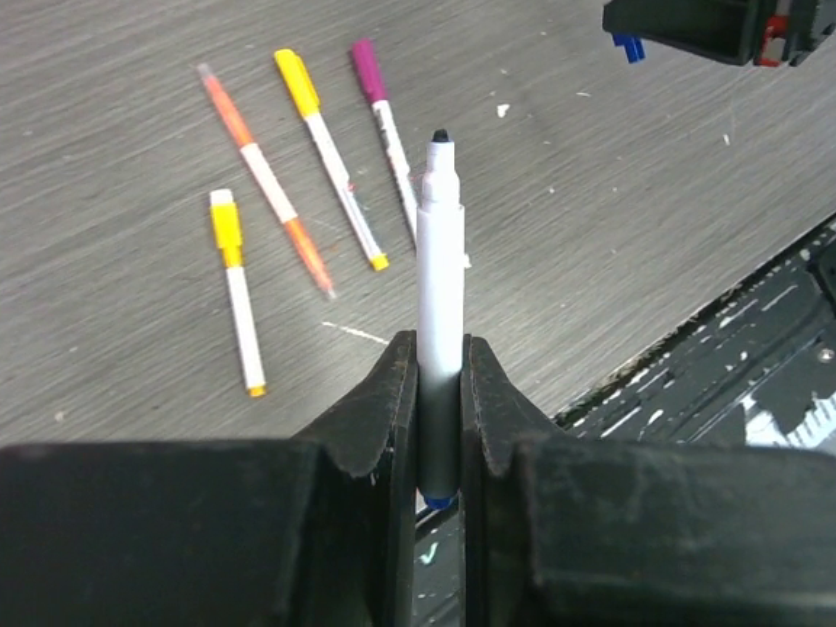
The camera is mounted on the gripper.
Tip to tip, the white pen at (440,214) measures about 76 mm.
Going straight from the yellow cap at (292,68) to the white pen at (440,214) covers 271 mm.
Between the yellow cap at (292,68) and the white pen at (440,214), the one that lies farther from the camera is the yellow cap.
